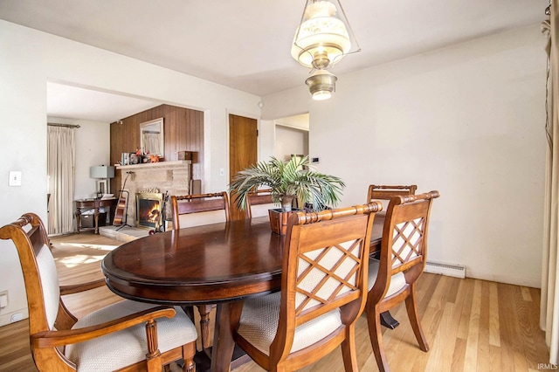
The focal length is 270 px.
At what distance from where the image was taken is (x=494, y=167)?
8.71 feet

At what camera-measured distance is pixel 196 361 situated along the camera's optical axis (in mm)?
1509

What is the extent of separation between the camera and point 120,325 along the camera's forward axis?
0.88 metres

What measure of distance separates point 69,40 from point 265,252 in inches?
112

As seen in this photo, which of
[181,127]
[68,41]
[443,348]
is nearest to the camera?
[443,348]

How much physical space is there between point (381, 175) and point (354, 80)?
1284 millimetres

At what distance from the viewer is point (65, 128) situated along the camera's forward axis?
18.6 ft

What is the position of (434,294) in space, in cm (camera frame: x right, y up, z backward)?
(140, -98, -243)

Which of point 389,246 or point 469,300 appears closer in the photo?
point 389,246

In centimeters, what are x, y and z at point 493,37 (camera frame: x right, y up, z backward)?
(210, 146, -263)

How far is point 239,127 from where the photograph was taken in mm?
4234

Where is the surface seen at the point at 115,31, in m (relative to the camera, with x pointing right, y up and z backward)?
(-1.47, 1.38, -2.41)

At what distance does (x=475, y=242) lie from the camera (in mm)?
2775

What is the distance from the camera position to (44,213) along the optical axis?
236cm

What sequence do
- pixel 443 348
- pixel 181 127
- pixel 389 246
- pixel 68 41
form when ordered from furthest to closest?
pixel 181 127 > pixel 68 41 > pixel 443 348 > pixel 389 246

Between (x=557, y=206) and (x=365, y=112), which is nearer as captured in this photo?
(x=557, y=206)

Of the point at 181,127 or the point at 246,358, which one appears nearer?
the point at 246,358

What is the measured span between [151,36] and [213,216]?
1799 millimetres

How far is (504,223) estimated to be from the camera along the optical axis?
103 inches

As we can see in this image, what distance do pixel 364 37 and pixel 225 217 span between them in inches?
84.1

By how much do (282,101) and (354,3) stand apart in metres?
2.25

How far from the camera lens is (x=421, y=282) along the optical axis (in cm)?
272

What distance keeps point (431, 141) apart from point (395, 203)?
2104 millimetres
